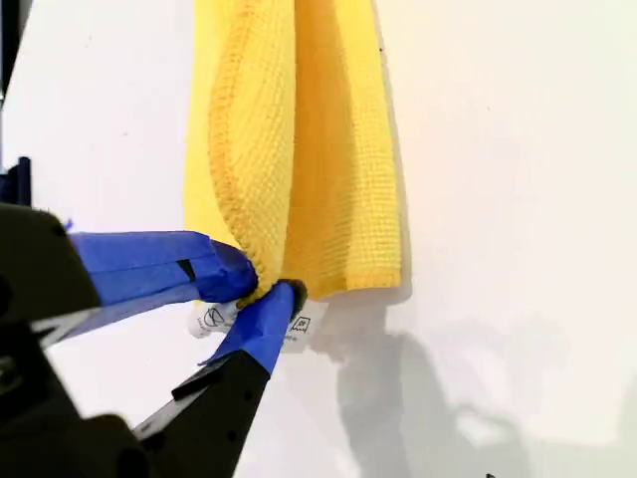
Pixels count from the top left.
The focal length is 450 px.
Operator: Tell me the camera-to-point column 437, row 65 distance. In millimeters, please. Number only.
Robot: 160
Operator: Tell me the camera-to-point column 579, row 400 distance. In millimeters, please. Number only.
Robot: 133
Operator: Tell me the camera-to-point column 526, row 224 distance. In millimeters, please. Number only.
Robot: 139
